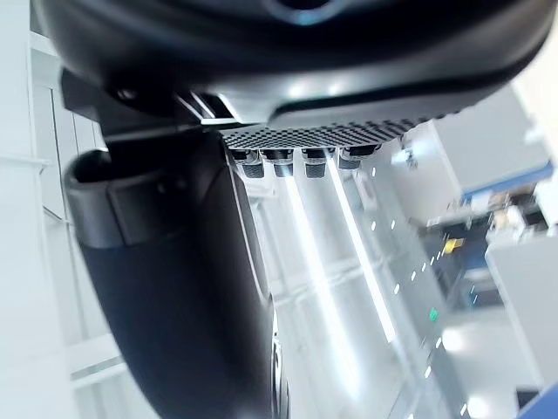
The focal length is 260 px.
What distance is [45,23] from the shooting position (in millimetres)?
44

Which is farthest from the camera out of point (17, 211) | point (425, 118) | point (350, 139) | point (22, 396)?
point (17, 211)

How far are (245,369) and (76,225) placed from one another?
0.161 ft

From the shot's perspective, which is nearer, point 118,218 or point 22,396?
point 118,218

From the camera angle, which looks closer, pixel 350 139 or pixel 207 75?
pixel 207 75

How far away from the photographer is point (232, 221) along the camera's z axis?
6.2cm

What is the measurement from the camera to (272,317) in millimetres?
91

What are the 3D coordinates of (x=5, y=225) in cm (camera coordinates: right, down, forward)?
(-124.8, 6.0, 115.2)

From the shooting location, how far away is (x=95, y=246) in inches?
2.01

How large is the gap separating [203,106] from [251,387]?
0.069 meters

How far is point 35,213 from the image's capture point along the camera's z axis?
1269 mm

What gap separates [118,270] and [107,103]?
0.032m

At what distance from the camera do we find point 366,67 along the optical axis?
48 millimetres

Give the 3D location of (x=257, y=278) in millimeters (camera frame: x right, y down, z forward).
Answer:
(-8, 19, 76)

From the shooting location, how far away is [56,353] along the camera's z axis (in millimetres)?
1189

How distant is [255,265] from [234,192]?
2.4 centimetres

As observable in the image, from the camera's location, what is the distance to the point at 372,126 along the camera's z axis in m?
0.070

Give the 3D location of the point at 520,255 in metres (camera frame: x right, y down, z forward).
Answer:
(0.857, 0.157, 0.951)

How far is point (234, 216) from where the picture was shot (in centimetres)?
6.3

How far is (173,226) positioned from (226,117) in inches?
1.29

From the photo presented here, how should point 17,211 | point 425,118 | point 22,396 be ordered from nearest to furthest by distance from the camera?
1. point 425,118
2. point 22,396
3. point 17,211

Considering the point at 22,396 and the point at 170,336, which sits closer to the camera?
the point at 170,336

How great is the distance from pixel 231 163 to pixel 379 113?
0.124ft
